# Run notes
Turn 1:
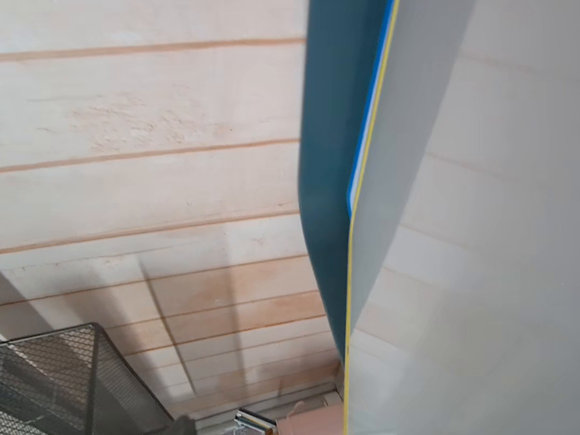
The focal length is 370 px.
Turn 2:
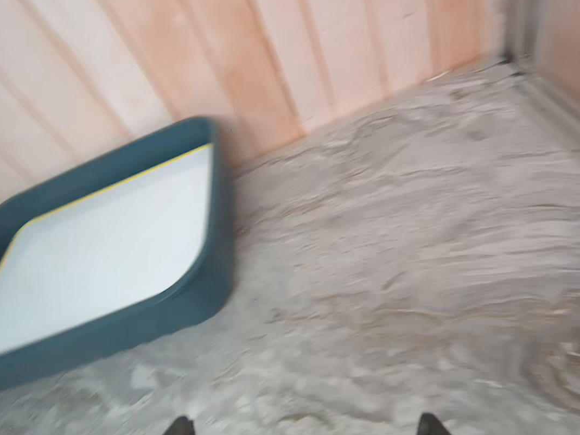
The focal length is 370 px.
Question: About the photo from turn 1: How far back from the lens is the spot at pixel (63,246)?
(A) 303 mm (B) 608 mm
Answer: A

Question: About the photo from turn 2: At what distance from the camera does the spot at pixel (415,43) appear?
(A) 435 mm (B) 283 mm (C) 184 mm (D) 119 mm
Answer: A

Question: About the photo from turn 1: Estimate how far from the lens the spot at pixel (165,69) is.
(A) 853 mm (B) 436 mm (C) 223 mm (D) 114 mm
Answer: C

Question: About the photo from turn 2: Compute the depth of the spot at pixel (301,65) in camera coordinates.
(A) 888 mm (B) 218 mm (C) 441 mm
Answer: C

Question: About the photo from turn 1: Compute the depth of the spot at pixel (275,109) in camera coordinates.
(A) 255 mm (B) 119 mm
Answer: A

